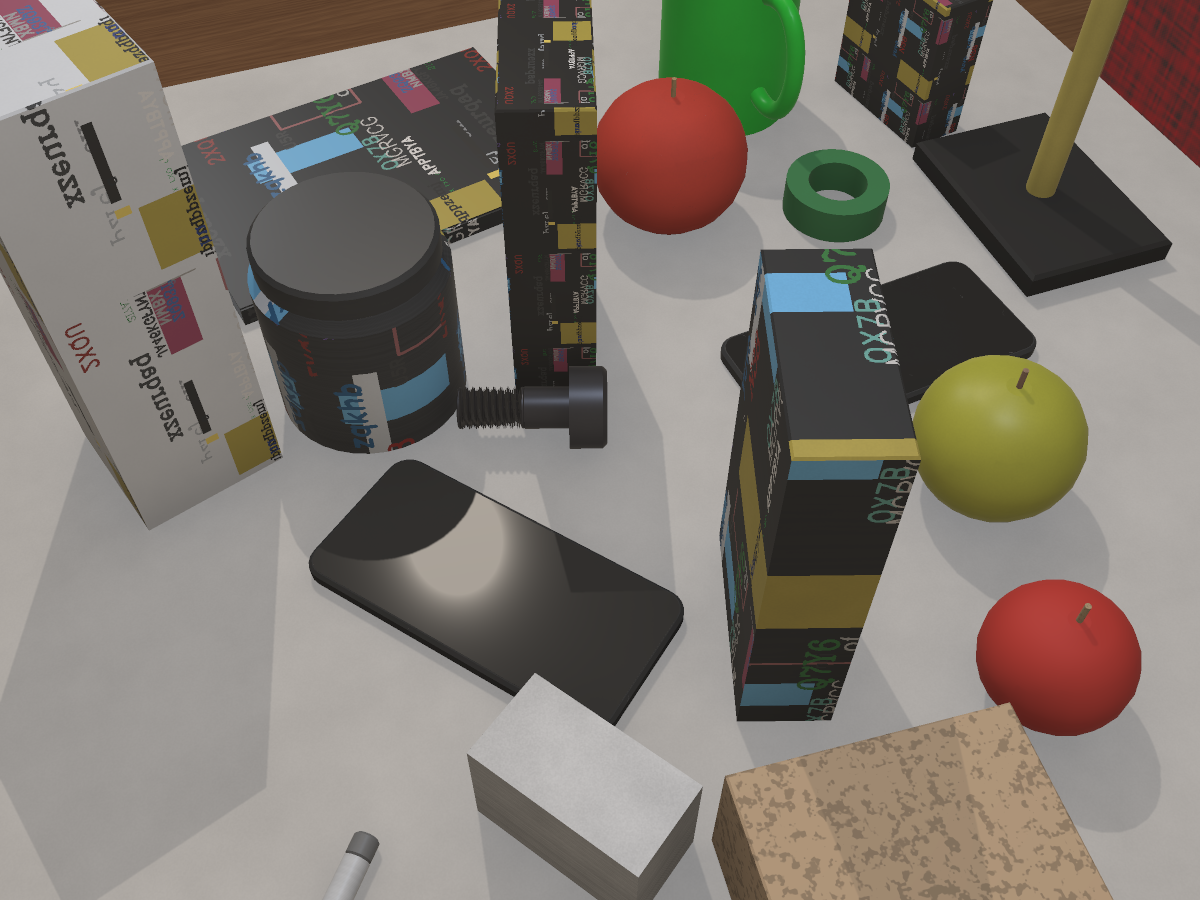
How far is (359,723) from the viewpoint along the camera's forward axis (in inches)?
18.71

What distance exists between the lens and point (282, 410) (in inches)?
22.67

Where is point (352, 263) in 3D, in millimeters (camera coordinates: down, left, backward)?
(-76, 101, -492)

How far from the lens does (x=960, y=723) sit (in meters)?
0.41

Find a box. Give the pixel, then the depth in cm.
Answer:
[548, 184], 47.6 cm

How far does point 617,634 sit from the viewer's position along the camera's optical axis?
491mm

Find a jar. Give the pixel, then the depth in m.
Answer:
(358, 310), 0.487 m

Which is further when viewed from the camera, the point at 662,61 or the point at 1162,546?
the point at 662,61

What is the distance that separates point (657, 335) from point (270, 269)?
20.2 centimetres

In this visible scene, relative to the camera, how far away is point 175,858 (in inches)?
17.39

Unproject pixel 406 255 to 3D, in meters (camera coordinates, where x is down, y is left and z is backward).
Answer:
(-0.080, 0.080, -0.495)

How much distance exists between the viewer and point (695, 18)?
65.5 cm

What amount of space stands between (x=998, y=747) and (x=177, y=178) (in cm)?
34.6

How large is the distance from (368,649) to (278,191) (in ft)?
0.95

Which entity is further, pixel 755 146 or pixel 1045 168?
pixel 755 146

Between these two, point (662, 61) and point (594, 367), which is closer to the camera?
point (594, 367)

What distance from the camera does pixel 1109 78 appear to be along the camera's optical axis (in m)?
1.06

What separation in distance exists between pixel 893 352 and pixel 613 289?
0.907 feet

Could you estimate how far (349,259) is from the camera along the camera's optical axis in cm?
49.3
